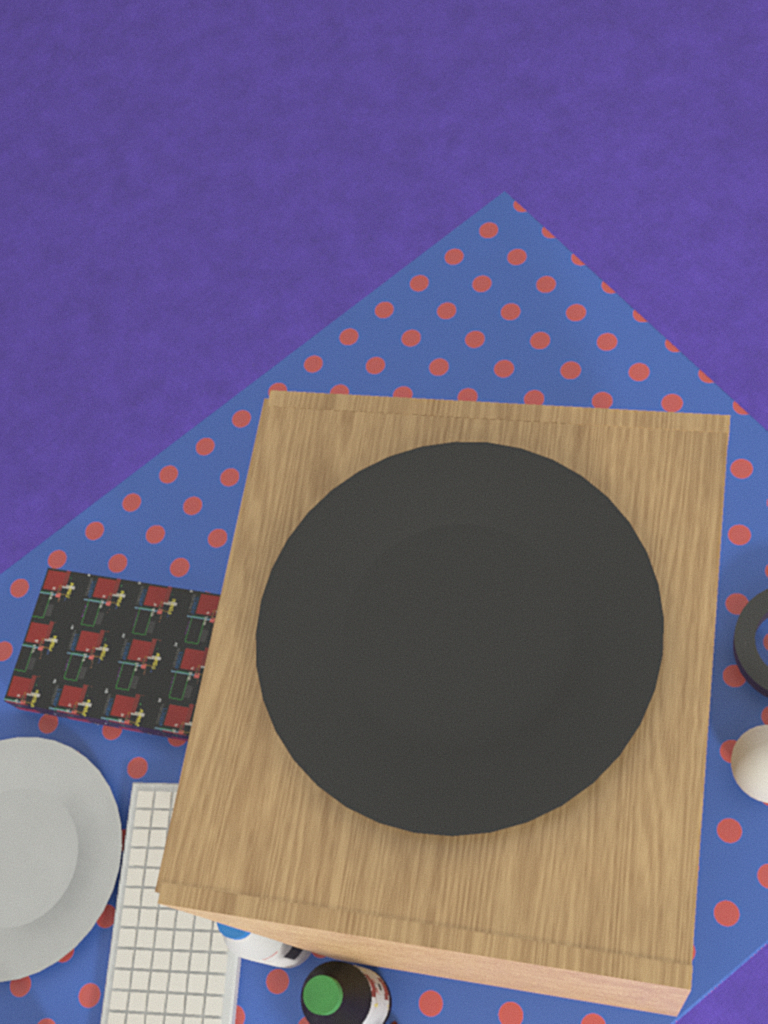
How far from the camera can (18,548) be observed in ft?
8.070

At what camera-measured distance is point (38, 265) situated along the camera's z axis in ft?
8.966

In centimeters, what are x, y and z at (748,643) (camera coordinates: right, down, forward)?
(35.0, 12.6, 120.4)

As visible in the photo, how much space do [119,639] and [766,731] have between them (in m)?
0.656

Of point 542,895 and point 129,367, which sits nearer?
point 542,895

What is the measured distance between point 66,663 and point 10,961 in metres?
0.298

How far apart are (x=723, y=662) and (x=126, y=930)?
637 millimetres

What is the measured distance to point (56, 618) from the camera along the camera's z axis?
1348mm

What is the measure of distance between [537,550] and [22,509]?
188.2 centimetres

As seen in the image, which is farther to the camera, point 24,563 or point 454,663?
point 24,563

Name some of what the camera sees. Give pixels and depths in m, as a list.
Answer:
- bottle (345, 995): 1.045 m
- book (115, 653): 1.318 m

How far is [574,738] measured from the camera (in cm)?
73.9

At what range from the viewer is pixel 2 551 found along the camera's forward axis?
8.084ft

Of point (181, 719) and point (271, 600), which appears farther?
point (181, 719)

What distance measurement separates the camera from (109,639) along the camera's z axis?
4.350 feet

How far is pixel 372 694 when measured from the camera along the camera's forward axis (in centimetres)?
78.2

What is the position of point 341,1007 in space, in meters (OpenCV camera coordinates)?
(-0.035, 0.411, 1.041)

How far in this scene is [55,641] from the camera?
1.337 metres
